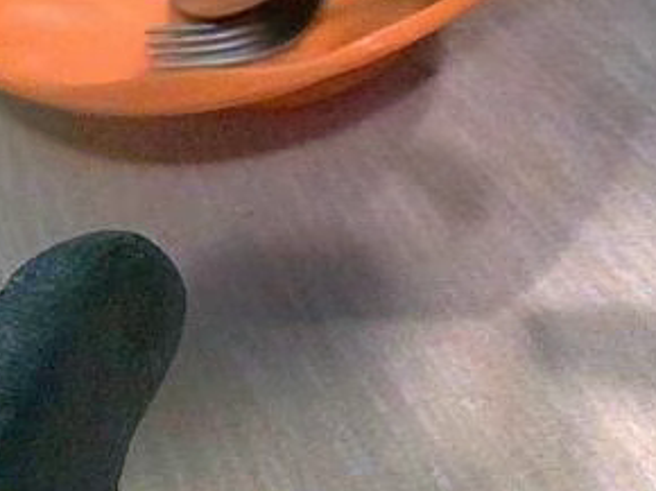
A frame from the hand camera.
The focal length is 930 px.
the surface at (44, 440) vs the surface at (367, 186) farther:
The surface at (367, 186)
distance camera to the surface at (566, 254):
0.211 m
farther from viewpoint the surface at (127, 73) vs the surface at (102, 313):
The surface at (127, 73)
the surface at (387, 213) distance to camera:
0.231 m
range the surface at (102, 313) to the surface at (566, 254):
0.148 m
